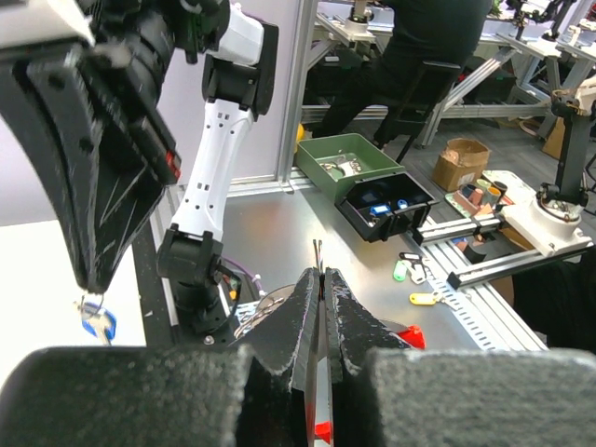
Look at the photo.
**Say whether the point at (289, 213) sits closer to the lens than the point at (209, 335) does. Yes or no?**
no

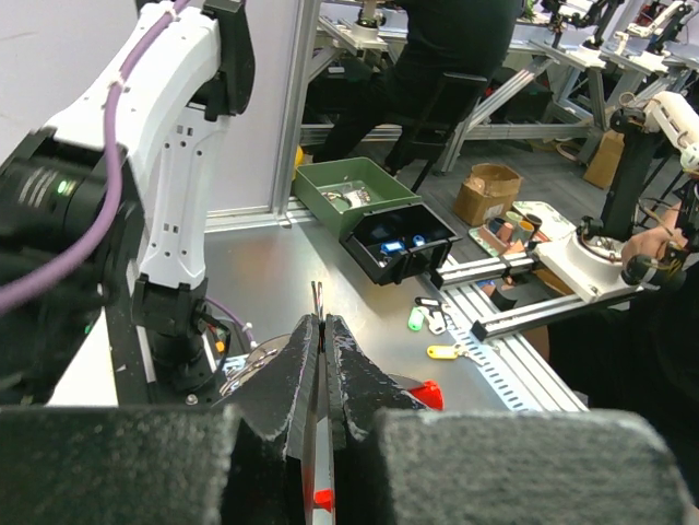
**Say whether the point at (428, 100) sits closer to the lens than the point at (164, 365) does. Yes or no?**
no

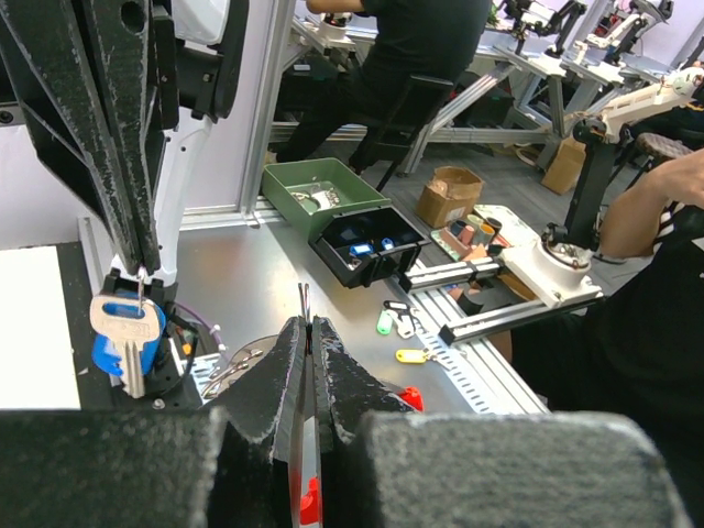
**Say whether the point at (63, 362) sits closer to the lens than the point at (537, 150) does. Yes or no?**
yes

